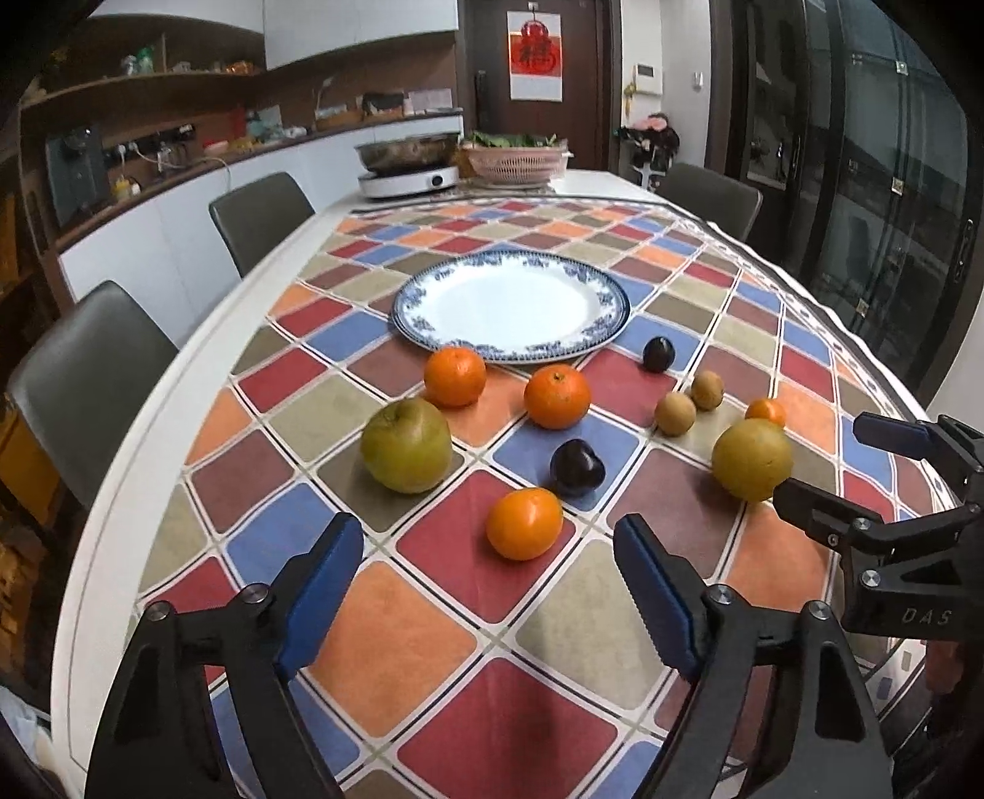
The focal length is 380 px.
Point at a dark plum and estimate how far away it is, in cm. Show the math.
Position in the image: (577, 467)
Edges: (557, 448), (590, 493)
Apparent size = √((590 - 557)² + (493 - 448)²) = 56 px
True size ≈ 2.9 cm
Depth = focal length · true size / apparent size = 380 · 2.9 / 56 = 19.7 cm
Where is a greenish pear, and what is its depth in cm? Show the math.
Position in the image: (406, 444)
Edges: (390, 403), (424, 492)
Apparent size = √((424 - 390)² + (492 - 403)²) = 95 px
True size ≈ 4.8 cm
Depth = focal length · true size / apparent size = 380 · 4.8 / 95 = 19.2 cm
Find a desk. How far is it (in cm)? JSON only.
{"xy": [185, 431], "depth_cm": 24.3}
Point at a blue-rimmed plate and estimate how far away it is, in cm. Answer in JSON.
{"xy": [431, 294], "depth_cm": 35.3}
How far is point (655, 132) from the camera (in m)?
1.52
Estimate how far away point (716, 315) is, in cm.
33.6
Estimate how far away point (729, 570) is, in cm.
15.6
